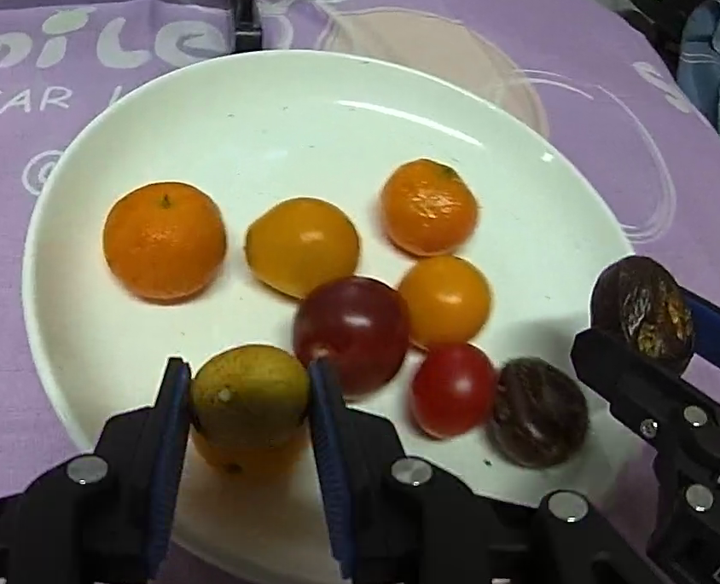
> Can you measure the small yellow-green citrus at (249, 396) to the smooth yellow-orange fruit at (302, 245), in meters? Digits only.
0.079
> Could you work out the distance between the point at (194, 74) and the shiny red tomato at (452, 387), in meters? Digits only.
0.181
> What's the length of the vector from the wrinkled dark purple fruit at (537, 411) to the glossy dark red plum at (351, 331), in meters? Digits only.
0.072
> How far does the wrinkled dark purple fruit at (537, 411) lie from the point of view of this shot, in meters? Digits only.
0.170
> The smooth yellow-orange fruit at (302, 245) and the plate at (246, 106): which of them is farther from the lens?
plate
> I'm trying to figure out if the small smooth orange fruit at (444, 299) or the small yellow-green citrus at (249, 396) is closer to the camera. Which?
small yellow-green citrus
